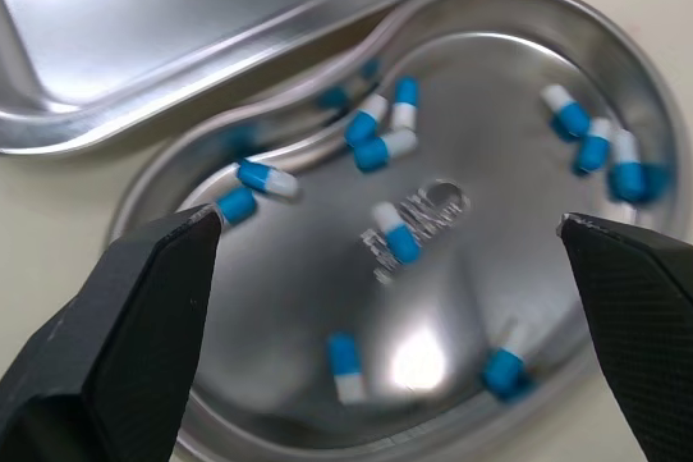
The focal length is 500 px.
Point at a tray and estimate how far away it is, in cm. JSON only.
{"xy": [301, 277], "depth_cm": 15.4}
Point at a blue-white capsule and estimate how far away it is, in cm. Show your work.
Pixel: (363, 124)
Edges: (351, 145), (383, 97)
Size in the image = √((383 − 351)² + (145 − 97)²) = 58 px
Real size ≈ 2.0 cm
Depth = focal length × real size / size in the image = 500 × 2.0 / 58 = 17.2 cm
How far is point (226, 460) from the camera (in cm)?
12.7
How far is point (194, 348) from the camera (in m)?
0.085
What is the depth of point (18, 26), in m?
0.182
